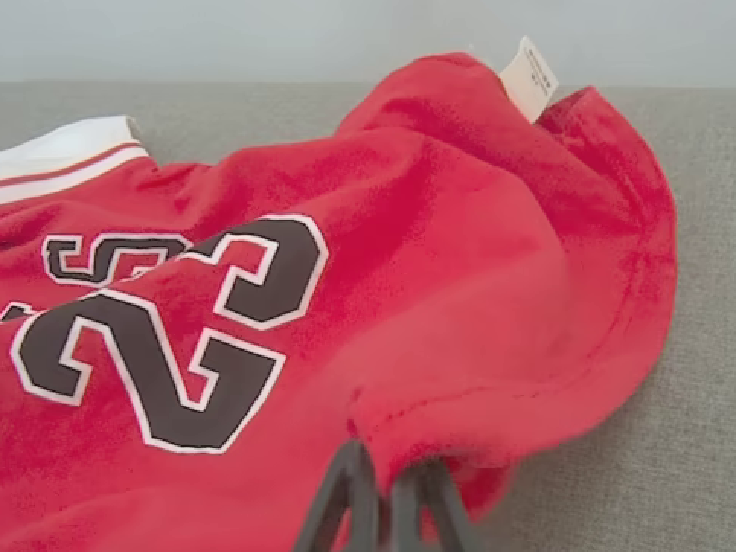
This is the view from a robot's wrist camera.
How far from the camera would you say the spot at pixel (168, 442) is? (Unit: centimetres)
21.5cm.
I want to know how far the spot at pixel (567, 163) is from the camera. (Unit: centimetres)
26.8cm.
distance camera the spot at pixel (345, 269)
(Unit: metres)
0.245m.
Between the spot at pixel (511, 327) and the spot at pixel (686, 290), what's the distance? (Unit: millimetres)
87mm.
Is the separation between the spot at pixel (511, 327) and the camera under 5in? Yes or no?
No.
